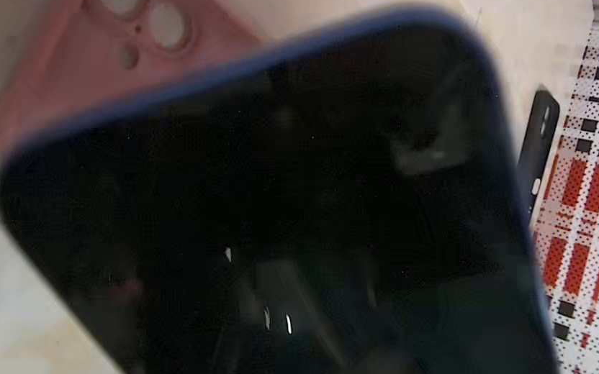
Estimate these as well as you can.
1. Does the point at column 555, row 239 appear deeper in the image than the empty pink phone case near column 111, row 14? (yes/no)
Yes.
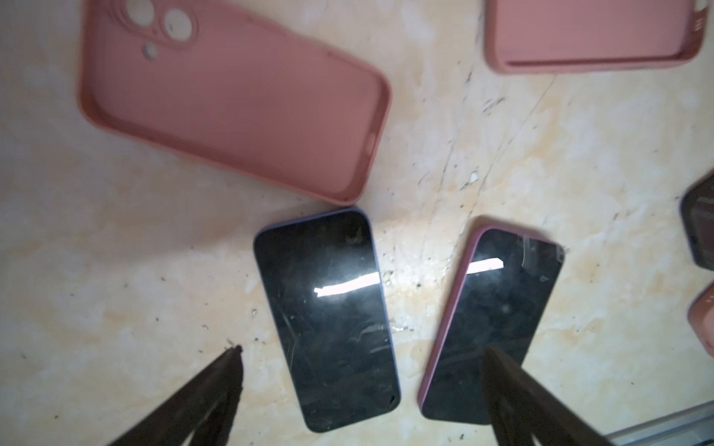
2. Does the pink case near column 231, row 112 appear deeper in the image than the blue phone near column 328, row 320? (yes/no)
No.
